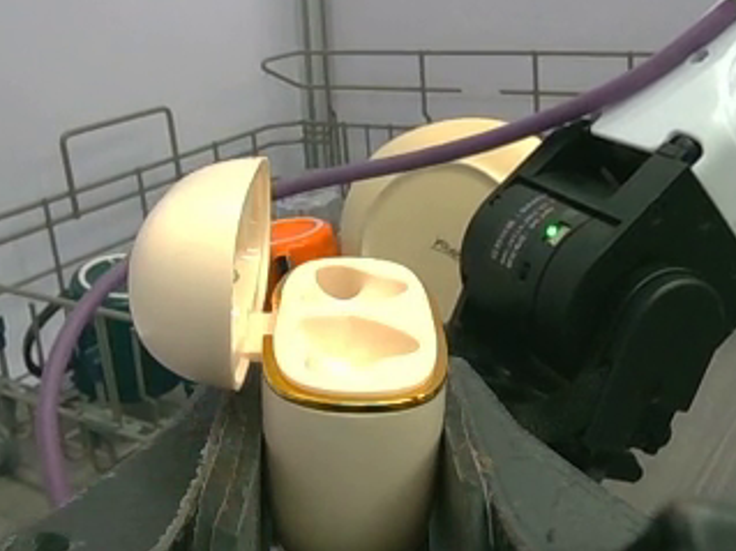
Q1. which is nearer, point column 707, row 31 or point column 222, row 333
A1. Point column 222, row 333

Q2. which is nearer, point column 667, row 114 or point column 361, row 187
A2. Point column 667, row 114

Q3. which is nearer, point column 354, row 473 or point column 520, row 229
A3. Point column 354, row 473

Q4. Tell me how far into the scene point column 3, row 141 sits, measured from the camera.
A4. About 0.747 m

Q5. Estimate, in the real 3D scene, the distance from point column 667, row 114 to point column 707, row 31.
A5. About 0.032 m

